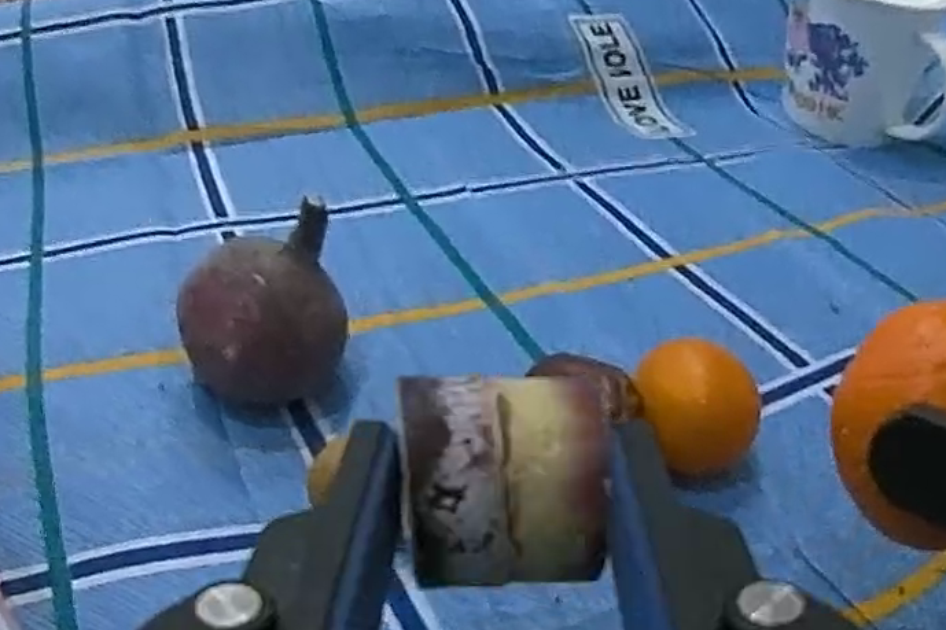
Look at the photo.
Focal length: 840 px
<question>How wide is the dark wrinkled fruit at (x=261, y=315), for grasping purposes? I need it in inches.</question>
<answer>Around 1.8 in, I'd say.</answer>
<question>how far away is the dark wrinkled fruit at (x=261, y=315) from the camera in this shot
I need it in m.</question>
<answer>The depth is 0.216 m.</answer>
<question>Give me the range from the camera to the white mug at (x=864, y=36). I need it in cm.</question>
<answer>41.0 cm from the camera.</answer>
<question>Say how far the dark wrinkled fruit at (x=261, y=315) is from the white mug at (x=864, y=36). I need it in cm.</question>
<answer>About 34.6 cm apart.</answer>
